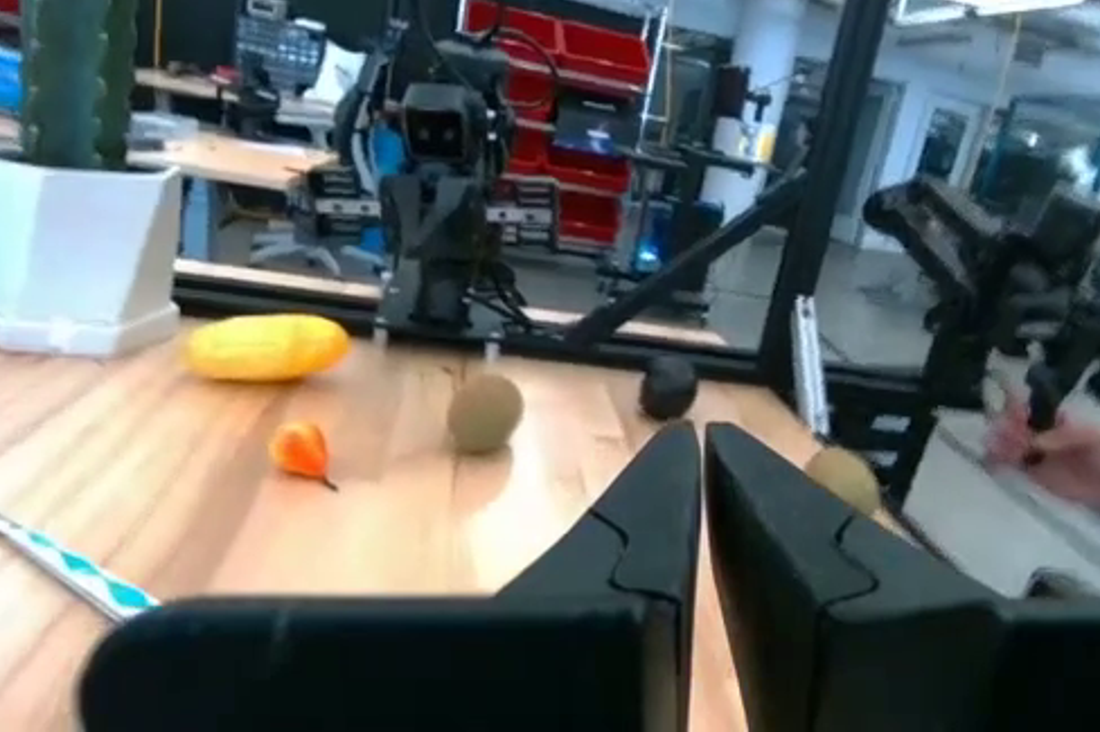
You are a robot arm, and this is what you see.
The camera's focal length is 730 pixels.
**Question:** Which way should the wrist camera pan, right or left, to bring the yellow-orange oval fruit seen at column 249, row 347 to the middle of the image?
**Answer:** left

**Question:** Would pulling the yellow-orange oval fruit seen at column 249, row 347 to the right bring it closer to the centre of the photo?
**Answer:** yes

